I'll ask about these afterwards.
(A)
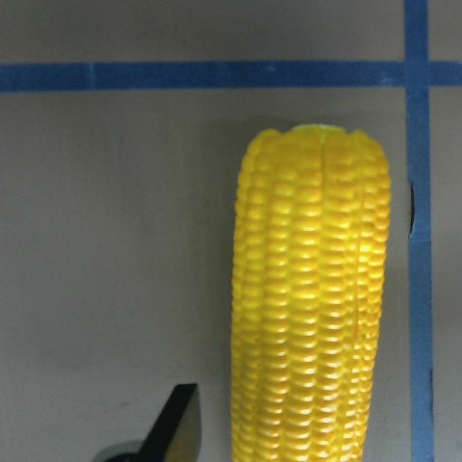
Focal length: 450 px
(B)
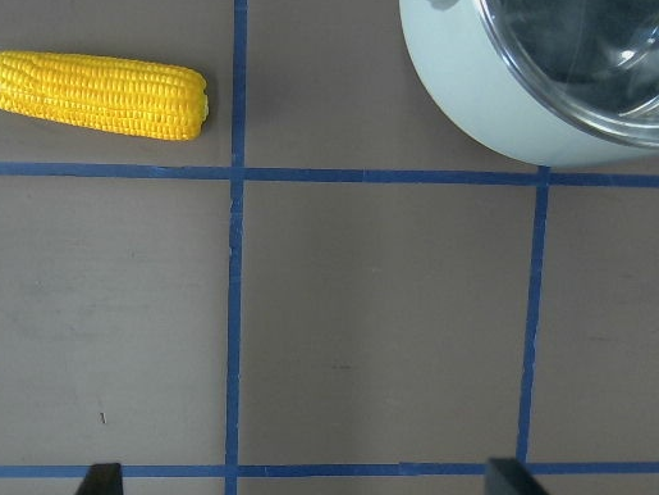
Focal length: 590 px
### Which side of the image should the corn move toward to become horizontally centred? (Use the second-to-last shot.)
left

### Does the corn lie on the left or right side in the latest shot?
left

